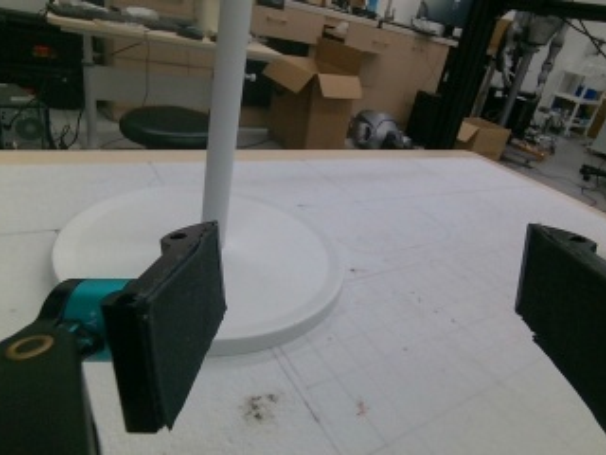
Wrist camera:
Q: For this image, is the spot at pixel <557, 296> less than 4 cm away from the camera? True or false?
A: false
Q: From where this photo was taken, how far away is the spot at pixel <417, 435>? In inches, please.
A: Maybe 8.5 in.
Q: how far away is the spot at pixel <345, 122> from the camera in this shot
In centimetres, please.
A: Maybe 248.6 cm.
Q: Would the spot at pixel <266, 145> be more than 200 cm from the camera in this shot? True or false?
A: true
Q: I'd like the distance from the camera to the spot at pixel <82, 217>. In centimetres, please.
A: Close to 32.9 cm.
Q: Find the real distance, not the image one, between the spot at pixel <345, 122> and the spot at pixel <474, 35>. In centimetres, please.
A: Estimated: 113.4 cm.
